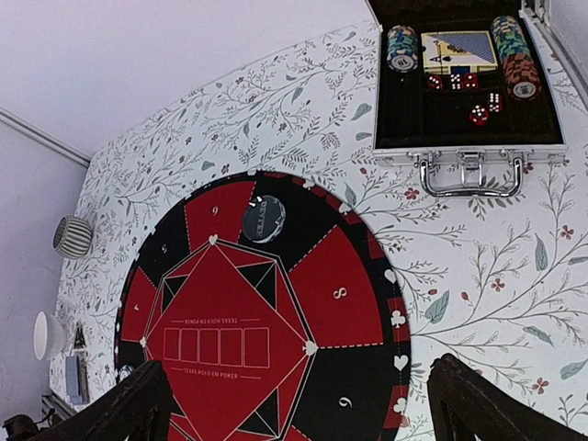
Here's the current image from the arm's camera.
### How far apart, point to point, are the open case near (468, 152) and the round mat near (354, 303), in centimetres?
Best guess: 18.3cm.

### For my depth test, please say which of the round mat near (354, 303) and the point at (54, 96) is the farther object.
The point at (54, 96) is the more distant one.

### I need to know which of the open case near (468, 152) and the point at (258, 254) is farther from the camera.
The point at (258, 254) lies farther out.

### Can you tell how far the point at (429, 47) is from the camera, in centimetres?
Looks like 32.0cm.

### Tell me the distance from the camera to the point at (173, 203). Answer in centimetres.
Maybe 50.1cm.

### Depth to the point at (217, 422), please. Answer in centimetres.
31.9cm.

